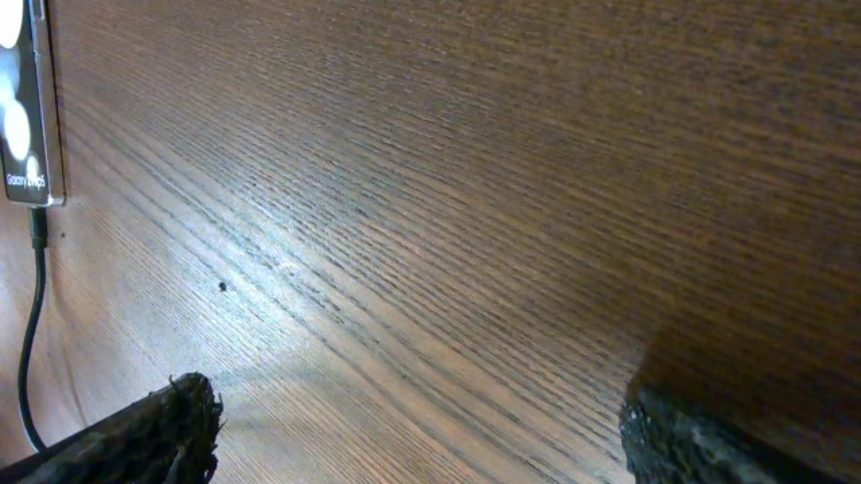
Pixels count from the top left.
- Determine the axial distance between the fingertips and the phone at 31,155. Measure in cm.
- 18.0 cm
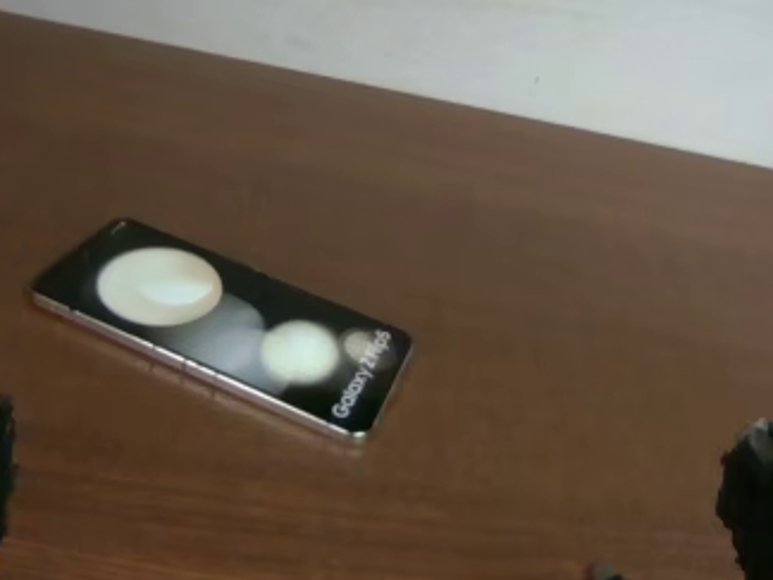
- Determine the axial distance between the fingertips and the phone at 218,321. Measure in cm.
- 21.6 cm
